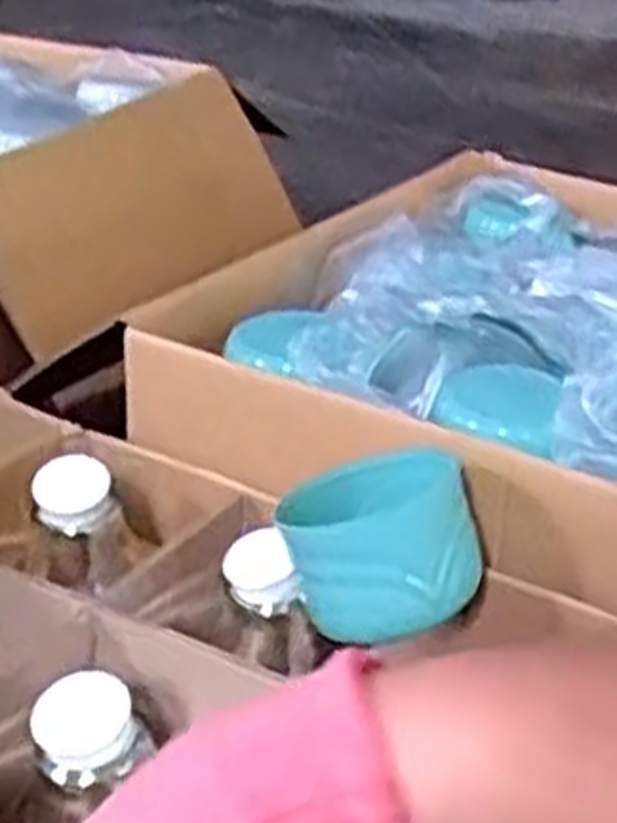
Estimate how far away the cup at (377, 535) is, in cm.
71.1
